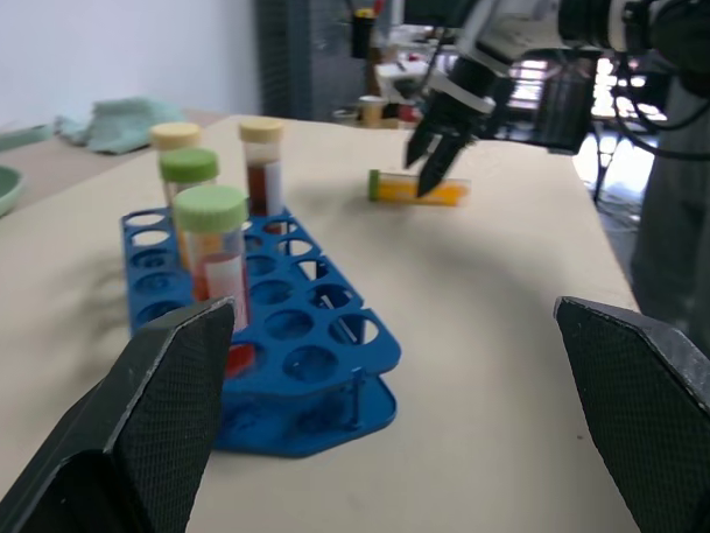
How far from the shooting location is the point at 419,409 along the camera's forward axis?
0.856 ft

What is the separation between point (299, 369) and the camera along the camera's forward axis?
0.237 m

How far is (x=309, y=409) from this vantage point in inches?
9.92

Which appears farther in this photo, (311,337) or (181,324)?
(311,337)

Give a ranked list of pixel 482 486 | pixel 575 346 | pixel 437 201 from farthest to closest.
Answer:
pixel 437 201 → pixel 482 486 → pixel 575 346

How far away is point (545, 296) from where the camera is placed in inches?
14.70

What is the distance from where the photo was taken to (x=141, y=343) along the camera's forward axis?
0.072 metres

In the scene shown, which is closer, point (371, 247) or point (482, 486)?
point (482, 486)

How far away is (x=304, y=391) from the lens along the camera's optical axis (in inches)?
8.61

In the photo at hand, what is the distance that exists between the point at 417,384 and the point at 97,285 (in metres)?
0.262

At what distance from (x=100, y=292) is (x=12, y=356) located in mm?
79

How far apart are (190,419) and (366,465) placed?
0.563ft

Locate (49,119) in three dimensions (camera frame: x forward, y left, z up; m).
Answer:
(0.711, 0.476, 0.230)

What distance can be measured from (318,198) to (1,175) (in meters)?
0.349

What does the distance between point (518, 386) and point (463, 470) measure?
77mm

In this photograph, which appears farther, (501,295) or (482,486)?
(501,295)

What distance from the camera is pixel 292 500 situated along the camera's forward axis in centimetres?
20.9

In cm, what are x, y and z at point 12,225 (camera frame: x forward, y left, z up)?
(44.8, 33.9, 4.0)

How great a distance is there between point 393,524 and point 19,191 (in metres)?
0.492

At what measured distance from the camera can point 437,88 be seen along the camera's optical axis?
451 millimetres

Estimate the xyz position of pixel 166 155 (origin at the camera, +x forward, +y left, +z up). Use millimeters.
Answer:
(281, 116, 68)

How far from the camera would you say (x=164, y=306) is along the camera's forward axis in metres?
0.270

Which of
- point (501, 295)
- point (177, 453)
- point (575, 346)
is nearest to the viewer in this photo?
point (177, 453)
